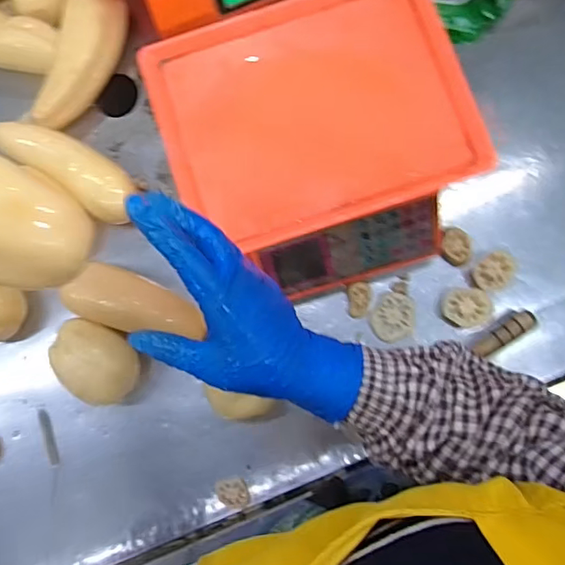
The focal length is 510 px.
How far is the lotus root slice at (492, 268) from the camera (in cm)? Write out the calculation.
Endpoints: (469, 270), (515, 270)
True size ≈ 5.3 cm
Size in pixels = 515 - 469 = 46 px
Depth = focal length × true size / size in pixels = 510 × 5.3 / 46 = 58.8 cm
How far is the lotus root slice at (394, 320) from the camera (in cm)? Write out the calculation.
Endpoints: (391, 291), (391, 343)
True size ≈ 6.1 cm
Size in pixels = 343 - 291 = 52 px
Depth = focal length × true size / size in pixels = 510 × 6.1 / 52 = 59.8 cm
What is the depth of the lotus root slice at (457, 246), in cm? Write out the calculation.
Endpoints: (455, 227), (455, 267)
True size ≈ 4.7 cm
Size in pixels = 267 - 227 = 40 px
Depth = focal length × true size / size in pixels = 510 × 4.7 / 40 = 59.9 cm
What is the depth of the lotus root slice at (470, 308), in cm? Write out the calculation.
Endpoints: (440, 308), (494, 308)
True size ≈ 6.2 cm
Size in pixels = 494 - 440 = 54 px
Depth = focal length × true size / size in pixels = 510 × 6.2 / 54 = 58.6 cm
